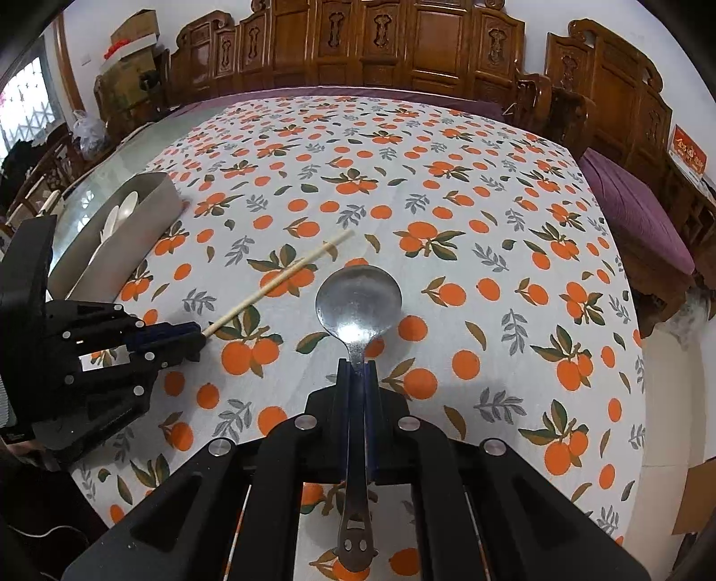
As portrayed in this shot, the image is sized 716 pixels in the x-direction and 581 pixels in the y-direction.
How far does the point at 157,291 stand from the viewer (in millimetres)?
221

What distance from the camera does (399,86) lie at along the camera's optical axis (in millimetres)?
908

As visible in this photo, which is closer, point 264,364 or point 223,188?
point 264,364

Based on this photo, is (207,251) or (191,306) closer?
(191,306)

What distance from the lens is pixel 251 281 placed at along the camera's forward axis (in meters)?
0.221

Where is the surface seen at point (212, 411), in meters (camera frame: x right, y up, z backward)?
(-0.100, -0.076, -0.161)

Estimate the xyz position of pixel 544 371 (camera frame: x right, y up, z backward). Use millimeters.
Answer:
(140, -52, -166)

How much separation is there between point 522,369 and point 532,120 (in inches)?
24.70

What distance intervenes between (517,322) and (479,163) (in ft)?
0.821

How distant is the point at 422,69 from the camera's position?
2.680 feet

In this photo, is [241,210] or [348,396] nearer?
[348,396]

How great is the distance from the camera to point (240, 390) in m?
0.170

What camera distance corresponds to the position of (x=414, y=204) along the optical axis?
0.266m

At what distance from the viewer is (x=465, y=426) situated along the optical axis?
0.499ft

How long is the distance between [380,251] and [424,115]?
0.384 m

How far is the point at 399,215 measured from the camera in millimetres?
257

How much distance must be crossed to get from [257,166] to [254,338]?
0.870ft
